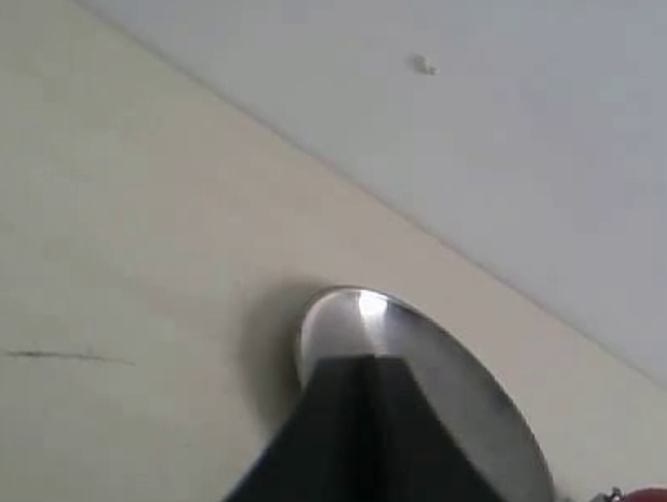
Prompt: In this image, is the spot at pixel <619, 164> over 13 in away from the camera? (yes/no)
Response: yes

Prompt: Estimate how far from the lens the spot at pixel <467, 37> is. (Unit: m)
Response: Maybe 0.633 m.

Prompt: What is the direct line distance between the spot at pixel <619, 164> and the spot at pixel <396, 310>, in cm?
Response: roughly 26.7 cm

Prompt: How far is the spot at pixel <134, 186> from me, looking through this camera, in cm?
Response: 50.4 cm from the camera.

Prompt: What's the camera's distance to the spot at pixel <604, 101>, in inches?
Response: Roughly 25.9 in from the viewpoint.

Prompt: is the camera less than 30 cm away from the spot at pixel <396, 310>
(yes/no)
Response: no

